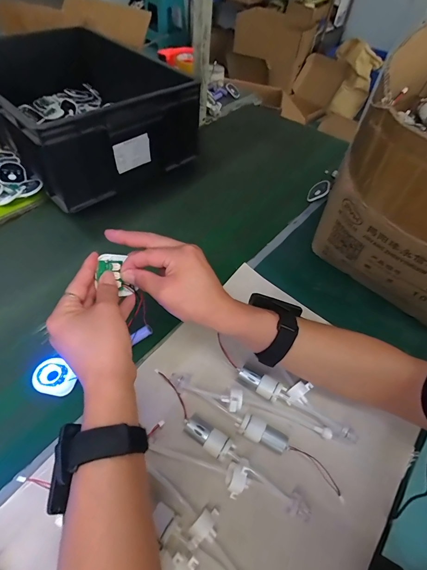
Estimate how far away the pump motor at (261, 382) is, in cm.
40.9
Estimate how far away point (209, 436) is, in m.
0.358
